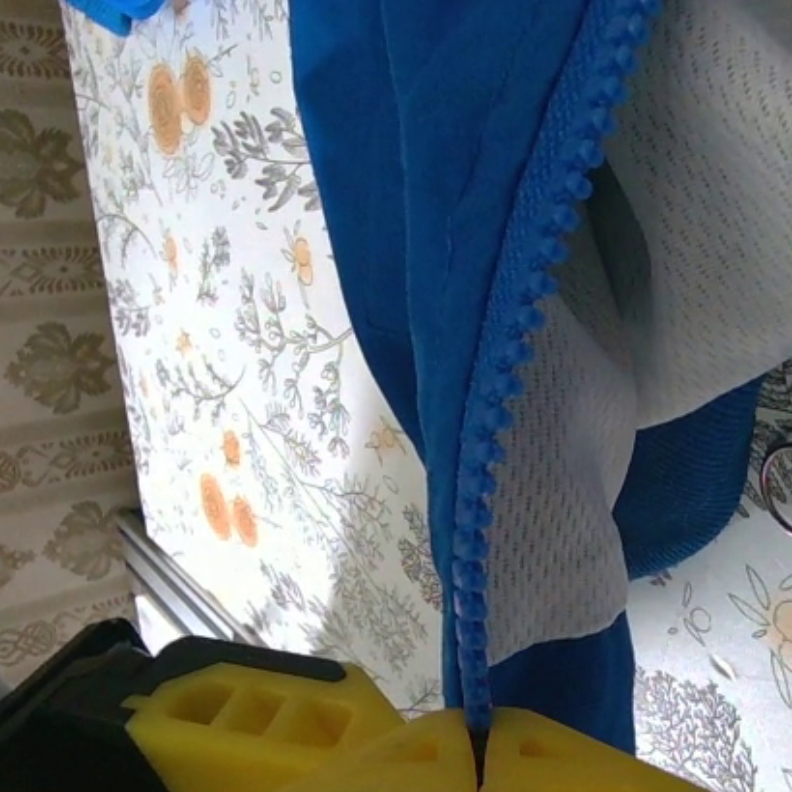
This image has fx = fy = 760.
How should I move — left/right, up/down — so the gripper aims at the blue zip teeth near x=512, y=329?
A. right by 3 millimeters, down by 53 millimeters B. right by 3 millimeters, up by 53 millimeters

B

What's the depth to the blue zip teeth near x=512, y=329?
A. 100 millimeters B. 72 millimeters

B

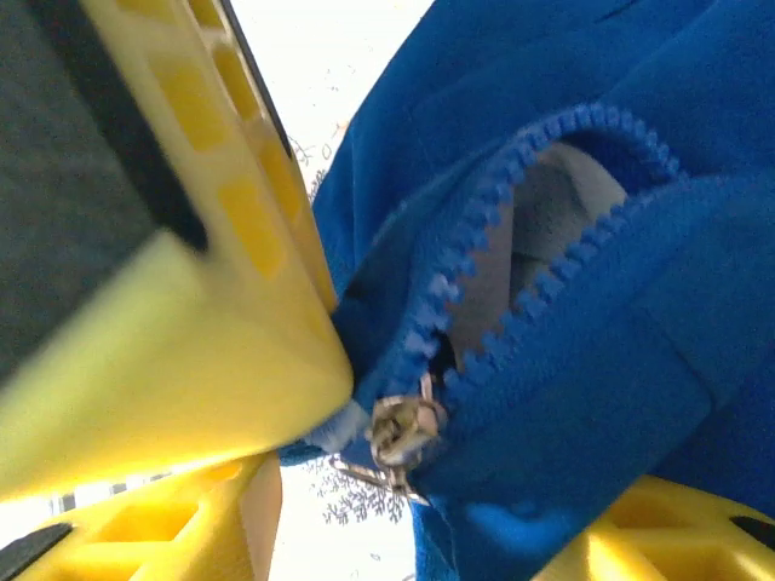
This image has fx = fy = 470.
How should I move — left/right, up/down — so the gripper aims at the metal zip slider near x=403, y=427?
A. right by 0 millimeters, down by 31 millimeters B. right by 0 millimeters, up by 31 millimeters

B

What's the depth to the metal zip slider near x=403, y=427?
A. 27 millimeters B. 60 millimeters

B

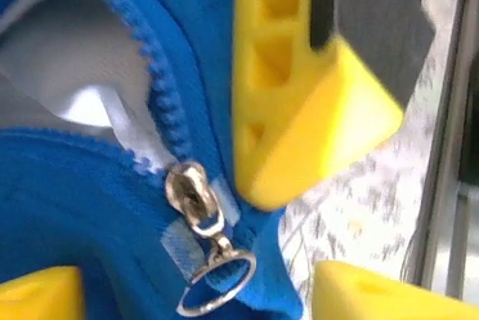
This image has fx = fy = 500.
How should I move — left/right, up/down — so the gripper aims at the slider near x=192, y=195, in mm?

left by 1 millimeter, up by 16 millimeters

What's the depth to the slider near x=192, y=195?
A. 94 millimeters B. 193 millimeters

A

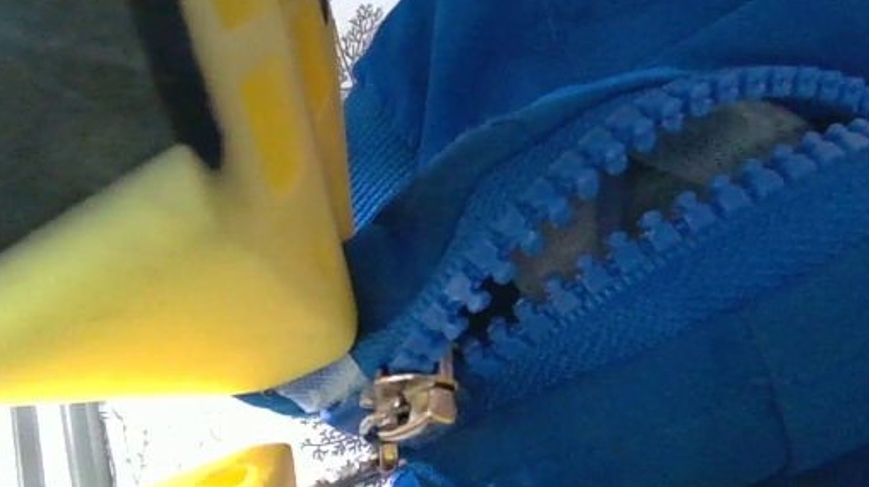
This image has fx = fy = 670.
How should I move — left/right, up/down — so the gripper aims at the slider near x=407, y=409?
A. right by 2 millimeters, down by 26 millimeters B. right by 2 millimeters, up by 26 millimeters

B

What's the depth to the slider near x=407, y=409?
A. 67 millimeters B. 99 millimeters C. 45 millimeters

A

